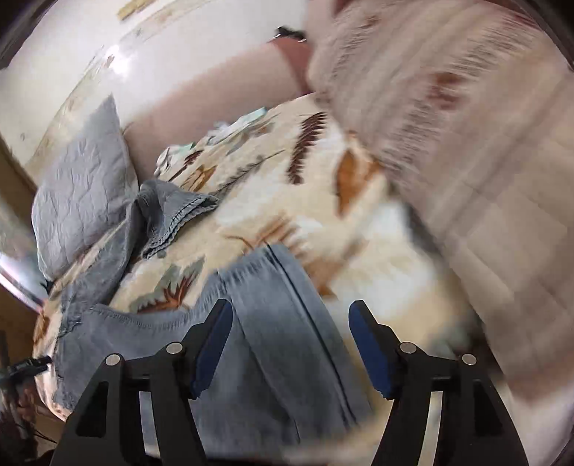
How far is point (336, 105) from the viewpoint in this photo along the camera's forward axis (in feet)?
1.049

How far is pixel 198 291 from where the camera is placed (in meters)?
0.234

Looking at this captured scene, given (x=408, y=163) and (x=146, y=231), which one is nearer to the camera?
(x=408, y=163)

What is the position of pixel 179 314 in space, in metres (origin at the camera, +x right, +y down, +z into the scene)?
(-0.116, 0.086, 0.213)

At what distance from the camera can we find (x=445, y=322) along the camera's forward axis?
122 mm

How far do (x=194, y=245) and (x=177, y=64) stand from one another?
721 millimetres

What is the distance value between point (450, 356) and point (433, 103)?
19.4cm

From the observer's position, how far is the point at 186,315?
20.7cm

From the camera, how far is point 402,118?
0.175m

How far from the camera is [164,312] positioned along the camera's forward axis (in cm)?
22.1

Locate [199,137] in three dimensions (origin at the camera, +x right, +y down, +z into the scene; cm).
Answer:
(-26.0, -28.8, 59.9)

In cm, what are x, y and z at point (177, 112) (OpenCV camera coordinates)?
(-33.7, -37.7, 56.7)

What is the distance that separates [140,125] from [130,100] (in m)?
0.192

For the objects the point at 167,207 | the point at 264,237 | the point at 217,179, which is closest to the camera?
the point at 264,237

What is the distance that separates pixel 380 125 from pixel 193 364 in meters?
0.255

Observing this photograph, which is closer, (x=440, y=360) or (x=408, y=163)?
(x=440, y=360)

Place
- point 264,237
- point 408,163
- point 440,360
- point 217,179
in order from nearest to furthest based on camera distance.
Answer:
point 440,360
point 408,163
point 264,237
point 217,179

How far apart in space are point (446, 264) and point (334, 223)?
11.2 cm

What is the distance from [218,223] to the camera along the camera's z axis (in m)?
0.302

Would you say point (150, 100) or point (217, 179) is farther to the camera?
point (150, 100)

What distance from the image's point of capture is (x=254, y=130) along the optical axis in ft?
1.573

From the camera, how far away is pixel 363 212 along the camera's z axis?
8.14 inches

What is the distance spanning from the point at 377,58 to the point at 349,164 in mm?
152
